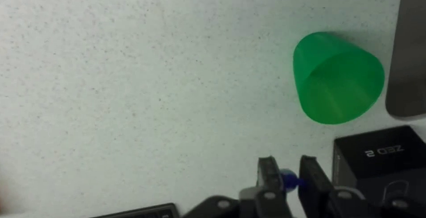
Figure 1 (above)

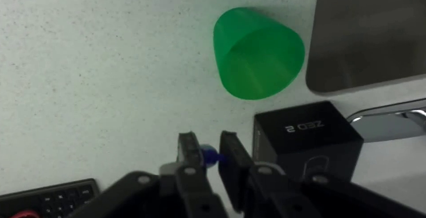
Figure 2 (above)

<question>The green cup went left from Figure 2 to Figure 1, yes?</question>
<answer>no</answer>
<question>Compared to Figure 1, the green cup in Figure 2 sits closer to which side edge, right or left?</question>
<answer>left</answer>
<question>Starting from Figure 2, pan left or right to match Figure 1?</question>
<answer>left</answer>
